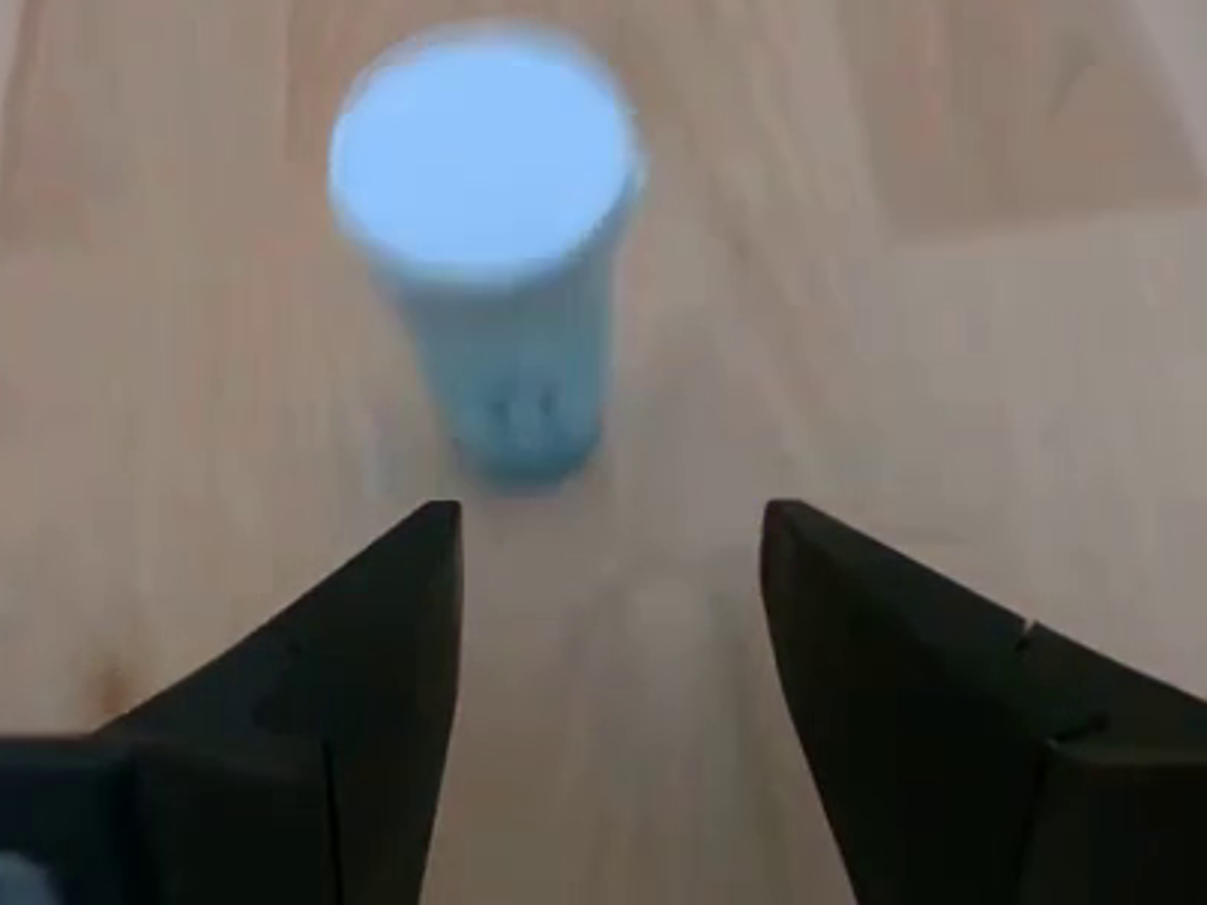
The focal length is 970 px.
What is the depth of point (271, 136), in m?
0.161
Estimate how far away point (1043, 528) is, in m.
0.126
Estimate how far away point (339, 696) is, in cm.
6.3
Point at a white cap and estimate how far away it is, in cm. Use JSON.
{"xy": [483, 136], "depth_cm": 8.3}
